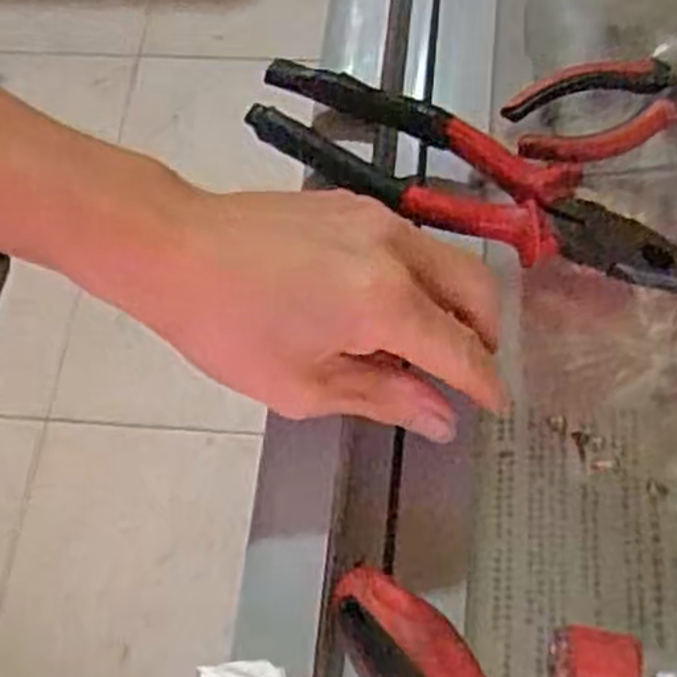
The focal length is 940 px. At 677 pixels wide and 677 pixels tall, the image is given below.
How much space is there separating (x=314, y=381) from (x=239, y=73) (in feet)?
3.773

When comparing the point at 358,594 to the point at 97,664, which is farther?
the point at 97,664

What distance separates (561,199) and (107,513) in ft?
3.104

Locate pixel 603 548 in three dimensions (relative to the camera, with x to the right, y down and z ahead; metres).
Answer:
(0.108, 0.084, 0.386)

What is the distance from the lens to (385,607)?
1.167ft

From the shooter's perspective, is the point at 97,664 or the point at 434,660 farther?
the point at 97,664

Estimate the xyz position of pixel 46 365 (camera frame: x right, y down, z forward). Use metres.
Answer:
(-0.383, 0.033, 1.281)

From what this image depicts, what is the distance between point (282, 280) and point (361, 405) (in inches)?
2.35

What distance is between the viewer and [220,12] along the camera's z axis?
1.409 metres

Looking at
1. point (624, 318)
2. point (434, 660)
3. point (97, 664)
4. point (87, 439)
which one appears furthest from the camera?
point (87, 439)

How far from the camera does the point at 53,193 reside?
1.058ft

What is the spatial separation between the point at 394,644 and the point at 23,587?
95.5 cm

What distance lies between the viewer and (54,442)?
1.261m

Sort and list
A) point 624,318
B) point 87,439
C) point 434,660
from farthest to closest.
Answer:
point 87,439 > point 624,318 > point 434,660

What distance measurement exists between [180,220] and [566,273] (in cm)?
29.7

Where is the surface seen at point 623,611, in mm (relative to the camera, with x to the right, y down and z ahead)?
(112, 106, 375)

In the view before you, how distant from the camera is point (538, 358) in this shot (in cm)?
56.5

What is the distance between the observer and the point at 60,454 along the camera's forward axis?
49.39 inches

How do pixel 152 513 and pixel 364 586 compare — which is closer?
pixel 364 586

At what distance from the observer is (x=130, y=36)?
4.613 ft

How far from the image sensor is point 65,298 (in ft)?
4.196

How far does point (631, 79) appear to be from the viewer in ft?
1.420

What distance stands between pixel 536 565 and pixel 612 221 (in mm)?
148
